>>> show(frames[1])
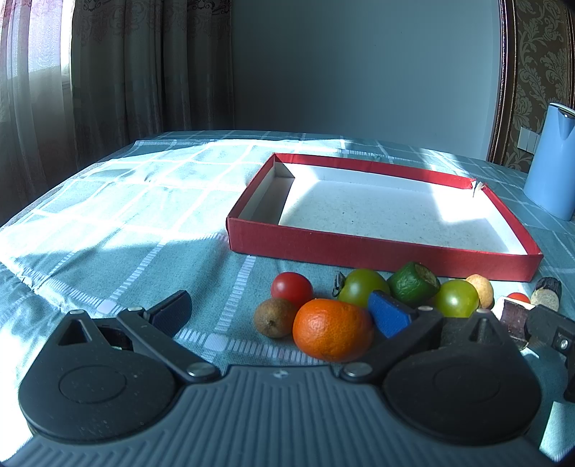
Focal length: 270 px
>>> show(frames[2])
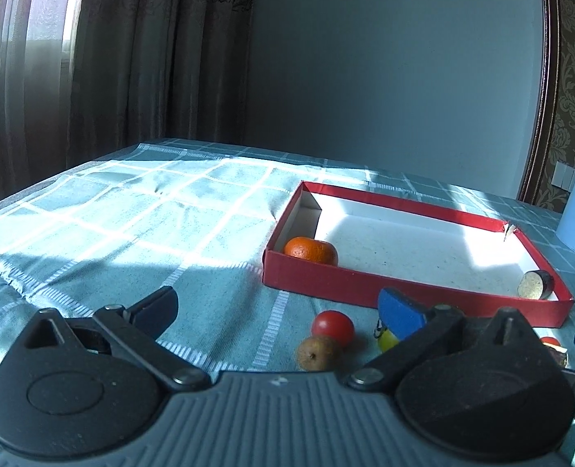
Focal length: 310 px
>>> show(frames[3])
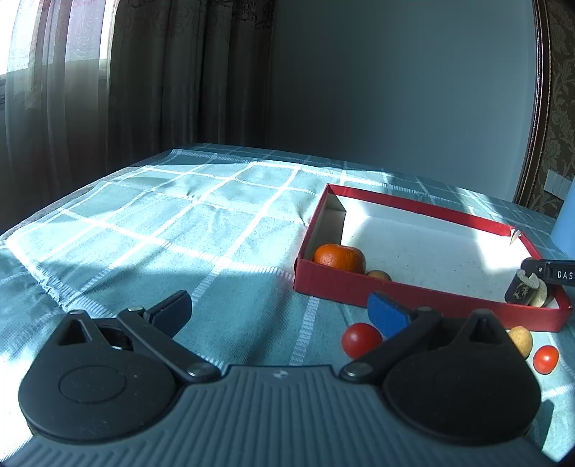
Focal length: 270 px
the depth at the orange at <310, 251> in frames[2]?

Measured from the camera, the orange at <310, 251> in frames[2] is 237 mm away.

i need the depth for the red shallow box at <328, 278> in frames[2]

The red shallow box at <328, 278> in frames[2] sits 227 mm from the camera.

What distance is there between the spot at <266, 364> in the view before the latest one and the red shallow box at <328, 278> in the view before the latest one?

The spot at <266, 364> in the view before the latest one and the red shallow box at <328, 278> in the view before the latest one sit about 82 mm from each other.

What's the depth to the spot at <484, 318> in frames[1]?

By my estimate, the spot at <484, 318> in frames[1] is 78 mm from the camera.

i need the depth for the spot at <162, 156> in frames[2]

Relative to the camera, the spot at <162, 156> in frames[2] sits at a depth of 544 mm.

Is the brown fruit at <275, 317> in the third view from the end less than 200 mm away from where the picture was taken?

yes

